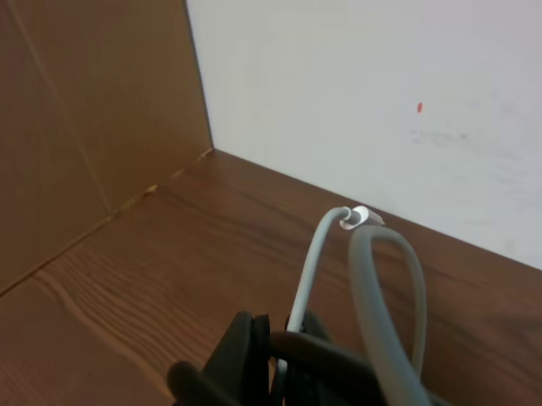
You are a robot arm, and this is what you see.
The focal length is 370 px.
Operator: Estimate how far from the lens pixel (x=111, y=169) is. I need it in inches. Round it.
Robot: 21
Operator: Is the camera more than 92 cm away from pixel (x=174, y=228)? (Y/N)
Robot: N
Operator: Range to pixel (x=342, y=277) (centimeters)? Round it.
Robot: 44
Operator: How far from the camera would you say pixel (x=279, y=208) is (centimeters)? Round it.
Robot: 55
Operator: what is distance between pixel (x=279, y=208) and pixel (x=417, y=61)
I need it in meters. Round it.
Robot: 0.27
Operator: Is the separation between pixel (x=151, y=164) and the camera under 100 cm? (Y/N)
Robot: Y
